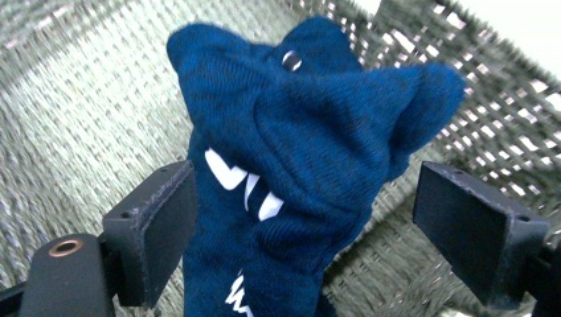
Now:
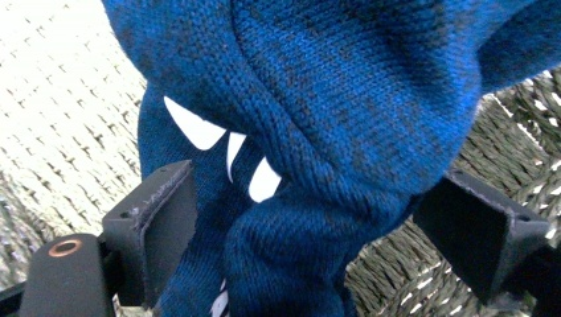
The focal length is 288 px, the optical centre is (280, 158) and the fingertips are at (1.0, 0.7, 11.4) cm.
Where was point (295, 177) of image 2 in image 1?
[284, 197]
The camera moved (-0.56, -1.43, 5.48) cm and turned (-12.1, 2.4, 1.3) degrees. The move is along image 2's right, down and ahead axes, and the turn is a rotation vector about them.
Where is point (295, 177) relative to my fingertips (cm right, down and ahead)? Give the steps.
Same point in image 1: (284, 197)
Lens distortion: small
Corrected for the turn = (284, 197) rotated by (12.1, -2.4, -1.3) degrees = (272, 136)
Disparity in y = 136 − 177 = -41 px
Pixels from centre = 136 − 158 = -22 px
Depth = (focal length × move down − pixels from centre × move ahead) ÷ disparity = (288 × (-1.43) − (-22) × 5.48) ÷ (-41) = (-411.84 − (-120.56)) ÷ (-41) = -291.28 ÷ (-41) = 7.1 cm
Right of the camera = (x − centre x) × depth ÷ focal length = (295 − 280) × 7.1 ÷ 288 = 0.4 cm
Down from the camera = (y − centre y) × depth ÷ focal length = (177 − 158) × 7.1 ÷ 288 = 0.5 cm
From the fingertips = (right, down, depth) − fingertips = (0.4, 0.5, 7.1) − (1.0, 0.7, 11.4) = (-0.6, -0.2, -4.3) cm
Would closing now pinch that exact spot? maybe
